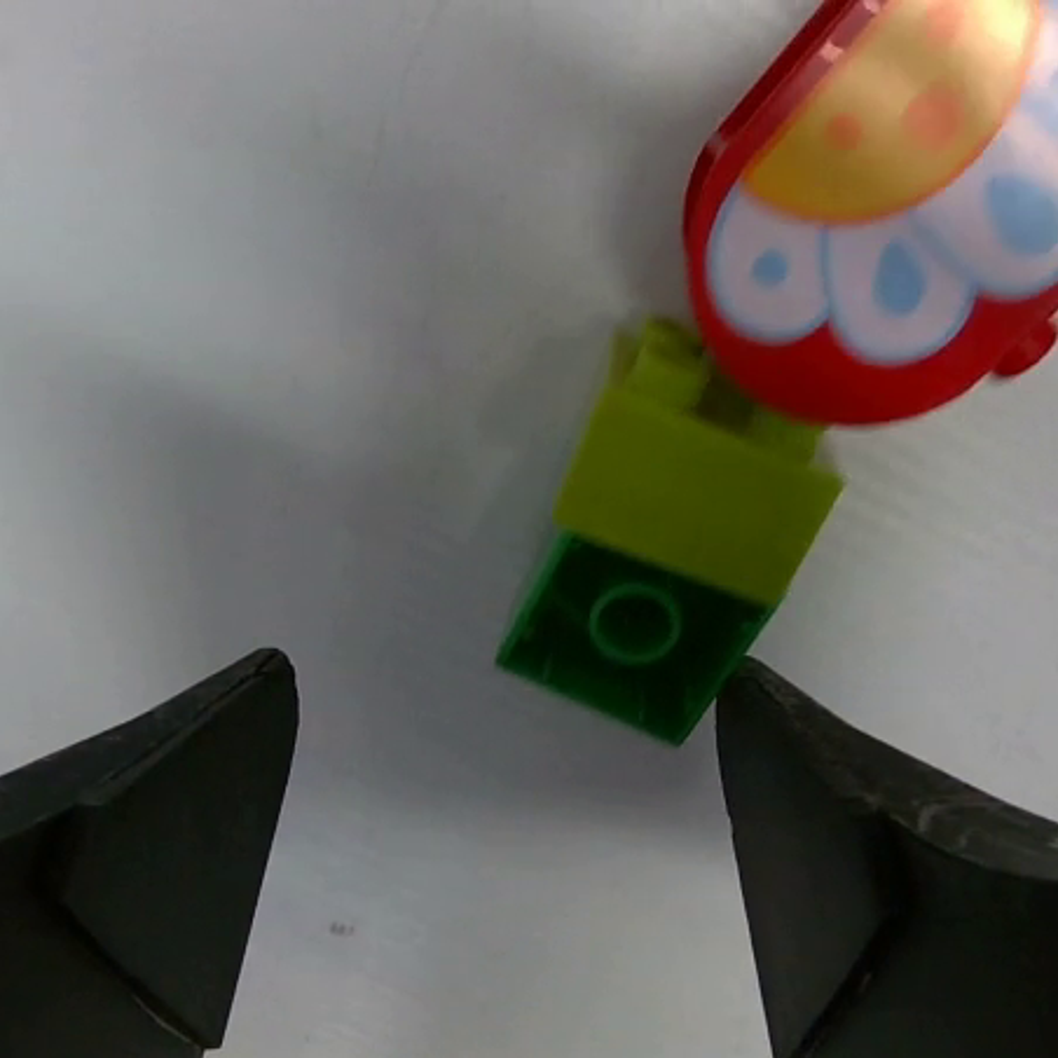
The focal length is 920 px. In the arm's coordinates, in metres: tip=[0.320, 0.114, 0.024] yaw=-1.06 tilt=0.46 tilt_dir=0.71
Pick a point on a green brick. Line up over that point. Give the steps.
Green brick: pixel (616, 633)
Spot straight below the gripper: (513, 631)
Gap right in the image: about 0.018 m
Gap up in the image: about 0.012 m
Image right, in the arm's axes = (cos(yaw), sin(yaw)) = (cos(-1.06), sin(-1.06)) = (0.489, -0.872)
Image up, in the arm's axes = (-sin(yaw), cos(yaw)) = (0.872, 0.489)
Move = gap right * image right + gap up * image up = 0.018 * (0.489, -0.872) + 0.012 * (0.872, 0.489) = (0.019, -0.010) m
Goal = tip + move = (0.320, 0.114) + (0.019, -0.010) = (0.339, 0.104) m
Length of the move = sqrt(0.019^2 + (-0.010)^2) = 0.021 m
Lined up before moving (within 0.02 m)? 0.021 >= 0.02, so no
